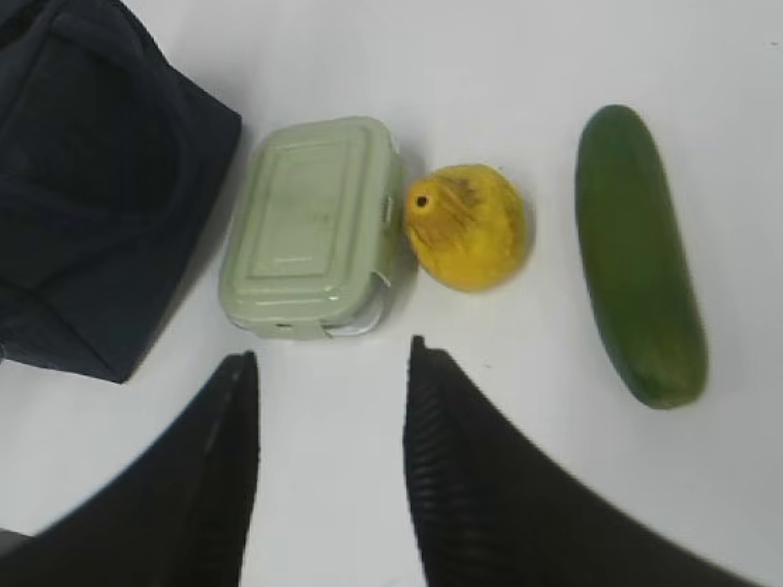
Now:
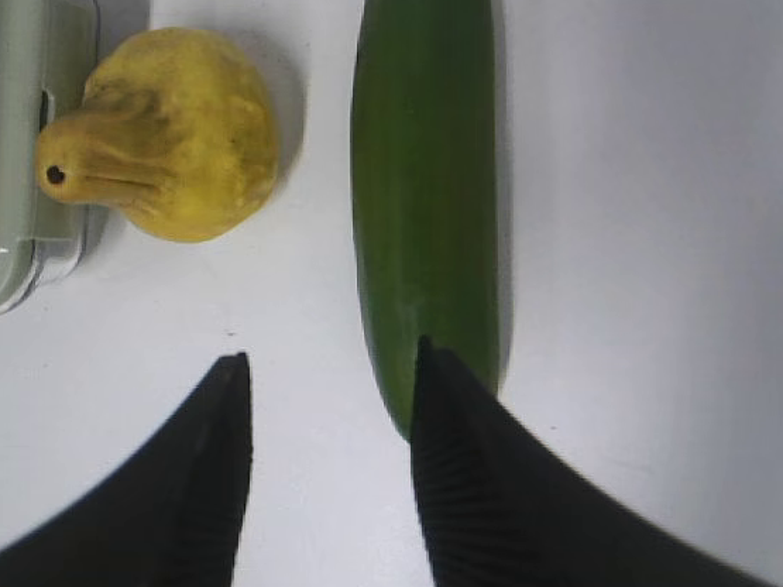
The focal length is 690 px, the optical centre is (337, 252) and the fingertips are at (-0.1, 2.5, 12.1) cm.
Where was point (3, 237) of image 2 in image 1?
[359, 270]
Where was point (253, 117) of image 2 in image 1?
[515, 204]
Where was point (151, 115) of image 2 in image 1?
[464, 187]
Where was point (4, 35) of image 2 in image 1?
[368, 168]
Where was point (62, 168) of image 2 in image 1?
[427, 196]
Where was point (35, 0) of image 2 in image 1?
[387, 152]
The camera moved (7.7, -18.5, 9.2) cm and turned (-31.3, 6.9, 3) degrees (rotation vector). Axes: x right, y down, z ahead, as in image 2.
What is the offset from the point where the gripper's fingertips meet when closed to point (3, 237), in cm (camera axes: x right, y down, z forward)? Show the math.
In image 1: (359, 270)
Lens distortion: small
Without the rotation = (359, 270) rotated by (31.3, -6.9, -3) degrees = (260, -143)
Disparity in y = -143 - 237 = -380 px
Pixels from centre = -143 - 252 = -395 px
Depth = (focal length · move down - pixels from centre · move ahead) / disparity = (690 · (-18.5) - (-395) · 9.2) / (-380) = (-12765 - (-3634)) / (-380) = -9131 / (-380) = 24.0 cm
Right of the camera ≈ -11.5 cm
Down from the camera ≈ -0.5 cm
From the fingertips = (right, down, depth) - fingertips = (-11.5, -0.5, 24.0) - (-0.1, 2.5, 12.1) = (-11.4, -3.0, 11.9) cm
Is that point where the fingertips would close? no
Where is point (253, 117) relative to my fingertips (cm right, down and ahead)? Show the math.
In image 1: (515, 204)
Lens distortion: small
Without the rotation = (515, 204) rotated by (31.3, -6.9, -3) degrees = (441, -239)
Disparity in y = -239 - 117 = -356 px
Pixels from centre = -239 - 252 = -491 px
Depth = (focal length · move down - pixels from centre · move ahead) / disparity = (690 · (-18.5) - (-491) · 9.2) / (-356) = (-12765 - (-4517.2)) / (-356) = -8247.8 / (-356) = 23.2 cm
Right of the camera = (x - centre x) · depth / focal length = (253 - 337) · 23.2 / 690 = -2.8 cm
Down from the camera = (y - centre y) · depth / focal length = (117 - 252) · 23.2 / 690 = -4.5 cm
From the fingertips = (right, down, depth) - fingertips = (-2.8, -4.5, 23.2) - (-0.1, 2.5, 12.1) = (-2.7, -7.0, 11.1) cm
Is that point where the fingertips would close? no
